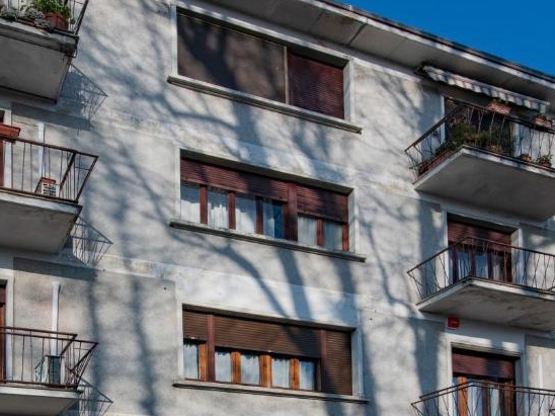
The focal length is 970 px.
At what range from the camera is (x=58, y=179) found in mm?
15440

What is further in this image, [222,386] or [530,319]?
[530,319]

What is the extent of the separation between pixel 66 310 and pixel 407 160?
7971 mm

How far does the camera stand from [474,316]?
19239mm

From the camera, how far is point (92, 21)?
1657cm

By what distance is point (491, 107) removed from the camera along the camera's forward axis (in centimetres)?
2033

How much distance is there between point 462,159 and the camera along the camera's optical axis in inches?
739

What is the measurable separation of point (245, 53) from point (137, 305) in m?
5.50

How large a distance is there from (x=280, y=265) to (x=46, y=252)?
4.37m

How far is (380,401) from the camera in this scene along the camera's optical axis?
17.7m

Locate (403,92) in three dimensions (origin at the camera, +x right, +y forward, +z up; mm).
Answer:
(2550, 20151, 2331)

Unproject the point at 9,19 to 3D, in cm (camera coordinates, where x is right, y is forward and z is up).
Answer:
(-394, 1437, 277)

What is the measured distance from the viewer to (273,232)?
1783 centimetres

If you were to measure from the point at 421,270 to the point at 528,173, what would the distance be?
285 cm

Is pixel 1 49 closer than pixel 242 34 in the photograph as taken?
Yes

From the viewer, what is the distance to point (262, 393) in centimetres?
1642

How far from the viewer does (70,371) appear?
46.7 feet

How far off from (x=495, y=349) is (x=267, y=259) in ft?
17.8

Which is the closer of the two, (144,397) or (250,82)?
(144,397)

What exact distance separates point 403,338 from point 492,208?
12.5 ft

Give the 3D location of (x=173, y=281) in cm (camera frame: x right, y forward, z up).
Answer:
(-173, 1611, -123)
